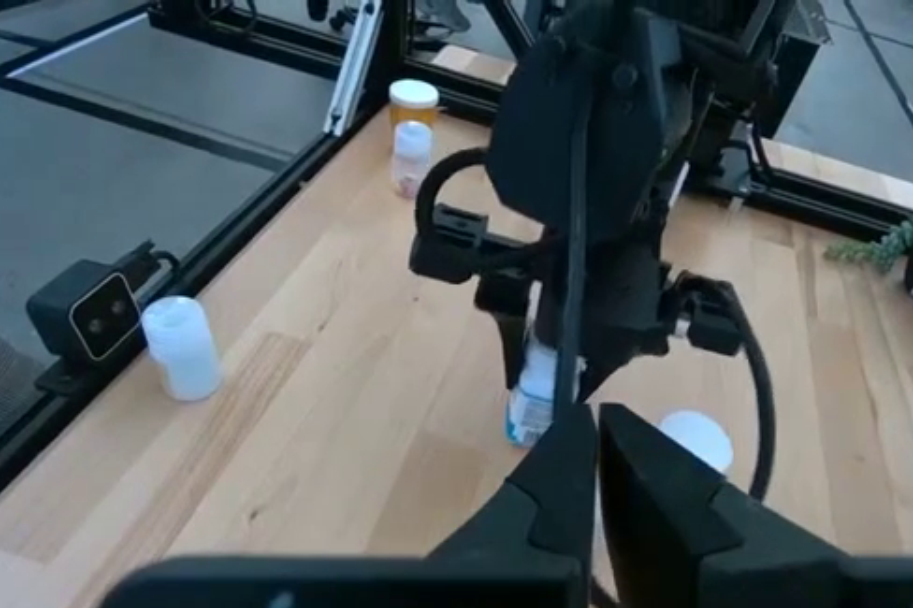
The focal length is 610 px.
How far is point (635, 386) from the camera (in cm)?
45.8
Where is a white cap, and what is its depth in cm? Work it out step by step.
Position in the image: (412, 94)
Endpoints: (390, 93), (438, 93)
Size in the image = 438 - 390 = 48 px
Physical size: about 4.6 cm
Depth = focal length * physical size / size in the image = 610 * 4.6 / 48 = 58.5 cm
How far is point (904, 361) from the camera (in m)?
0.545
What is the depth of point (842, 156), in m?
3.011
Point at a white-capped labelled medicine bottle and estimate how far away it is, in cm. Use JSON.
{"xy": [174, 324], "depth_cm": 34.2}
